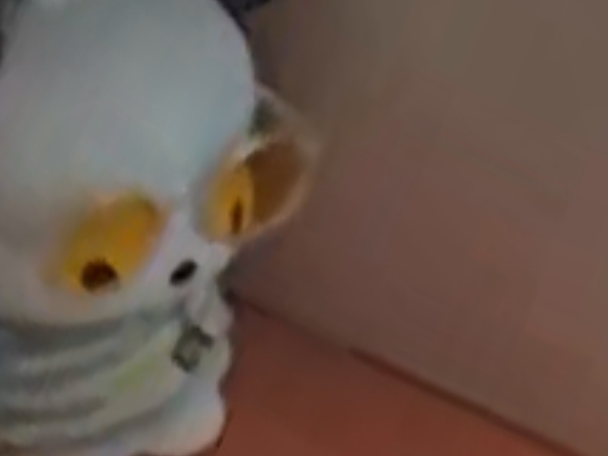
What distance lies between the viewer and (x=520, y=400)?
51.3 cm

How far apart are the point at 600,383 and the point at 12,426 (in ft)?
0.546

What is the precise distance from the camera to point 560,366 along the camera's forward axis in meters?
0.489

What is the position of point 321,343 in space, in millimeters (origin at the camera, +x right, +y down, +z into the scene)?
(5, 38, 556)

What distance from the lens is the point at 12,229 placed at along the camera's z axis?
405 millimetres

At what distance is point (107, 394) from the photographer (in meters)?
0.463

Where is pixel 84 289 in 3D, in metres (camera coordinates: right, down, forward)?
(-0.054, 0.015, 0.408)

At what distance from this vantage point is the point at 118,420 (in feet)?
1.546

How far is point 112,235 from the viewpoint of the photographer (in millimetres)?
406

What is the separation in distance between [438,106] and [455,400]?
0.094m

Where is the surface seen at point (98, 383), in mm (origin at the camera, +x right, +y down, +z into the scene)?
(-57, 43, 460)

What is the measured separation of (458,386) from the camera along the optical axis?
0.529 meters

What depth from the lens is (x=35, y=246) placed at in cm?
40.7

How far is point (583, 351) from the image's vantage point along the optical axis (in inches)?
18.78
